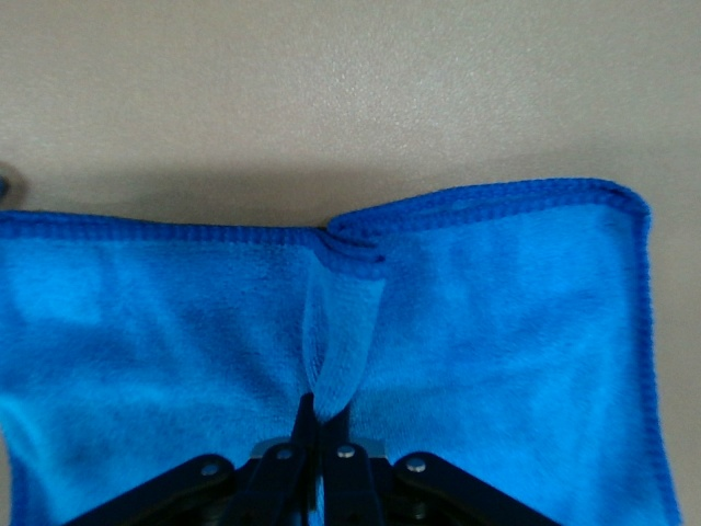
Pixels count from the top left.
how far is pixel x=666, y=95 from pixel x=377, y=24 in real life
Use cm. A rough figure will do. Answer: 10 centimeters
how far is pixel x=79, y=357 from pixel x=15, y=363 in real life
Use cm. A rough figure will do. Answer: 2 centimeters
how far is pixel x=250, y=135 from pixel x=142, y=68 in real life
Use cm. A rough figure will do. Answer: 4 centimeters
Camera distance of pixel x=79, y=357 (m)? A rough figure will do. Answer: 0.15 meters
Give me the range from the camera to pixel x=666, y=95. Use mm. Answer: 143 millimeters
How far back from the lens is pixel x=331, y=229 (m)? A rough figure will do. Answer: 0.15 meters
